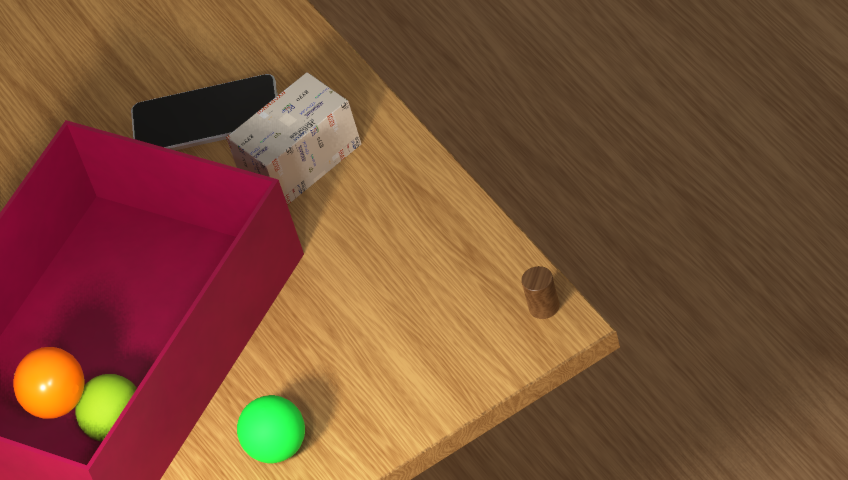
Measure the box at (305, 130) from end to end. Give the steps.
Physical size ≈ 12.2 cm
Opposite edges: (254, 172), (344, 99)
Size in the image = sqrt((344 - 254)^2 + (172 - 99)^2) = 116 px
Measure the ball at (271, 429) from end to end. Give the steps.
Physical size ≈ 6.5 cm
Opposite edges: (271, 395), (271, 462)
Size in the image = 462 - 395 = 67 px
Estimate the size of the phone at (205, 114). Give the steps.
Physical size ≈ 15.4 cm
Opposite edges: (133, 131), (271, 100)
Size in the image = sqrt((271 - 133)^2 + (131 - 100)^2) = 141 px
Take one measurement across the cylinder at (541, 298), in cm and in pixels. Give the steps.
Physical size ≈ 5.5 cm
Opposite edges: (534, 267), (546, 318)
Size in the image = sqrt((546 - 534)^2 + (318 - 267)^2) = 52 px
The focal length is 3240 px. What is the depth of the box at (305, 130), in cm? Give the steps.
Depth = focal length * physical size / size in the image = 3240 * 12.2 / 116 = 340.8 cm
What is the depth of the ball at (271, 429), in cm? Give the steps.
Depth = focal length * physical size / size in the image = 3240 * 6.5 / 67 = 314.3 cm
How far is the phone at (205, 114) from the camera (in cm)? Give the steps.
Depth = focal length * physical size / size in the image = 3240 * 15.4 / 141 = 353.9 cm
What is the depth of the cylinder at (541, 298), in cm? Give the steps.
Depth = focal length * physical size / size in the image = 3240 * 5.5 / 52 = 342.7 cm
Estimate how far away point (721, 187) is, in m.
4.202
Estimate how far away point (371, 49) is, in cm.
448.0
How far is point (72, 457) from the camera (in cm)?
323.9
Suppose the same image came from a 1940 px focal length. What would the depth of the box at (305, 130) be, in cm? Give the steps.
Depth = focal length * physical size / size in the image = 1940 * 12.2 / 116 = 204.0 cm
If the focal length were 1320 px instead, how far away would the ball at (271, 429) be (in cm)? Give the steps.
Depth = focal length * physical size / size in the image = 1320 * 6.5 / 67 = 128.1 cm
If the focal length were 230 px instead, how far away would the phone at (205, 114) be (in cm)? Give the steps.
Depth = focal length * physical size / size in the image = 230 * 15.4 / 141 = 25.1 cm
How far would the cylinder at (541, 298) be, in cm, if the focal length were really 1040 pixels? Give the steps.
Depth = focal length * physical size / size in the image = 1040 * 5.5 / 52 = 110.0 cm
